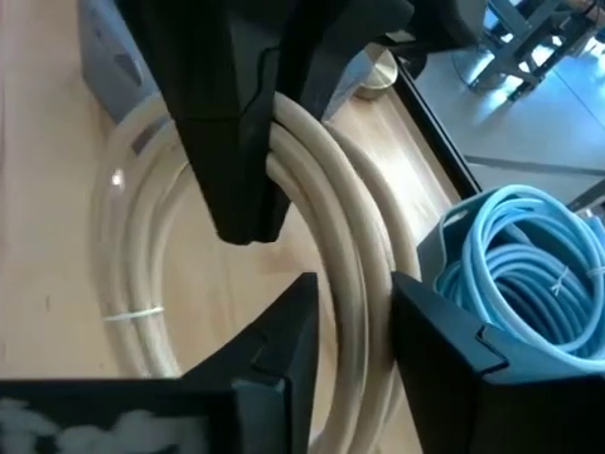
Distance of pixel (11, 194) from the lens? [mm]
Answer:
235mm
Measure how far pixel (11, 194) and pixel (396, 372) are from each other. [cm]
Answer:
23.4cm
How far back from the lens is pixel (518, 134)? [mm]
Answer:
3054mm
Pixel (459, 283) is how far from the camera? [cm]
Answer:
28.3cm
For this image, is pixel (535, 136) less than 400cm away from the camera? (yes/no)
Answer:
Yes
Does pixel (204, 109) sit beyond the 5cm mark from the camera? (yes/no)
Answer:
Yes
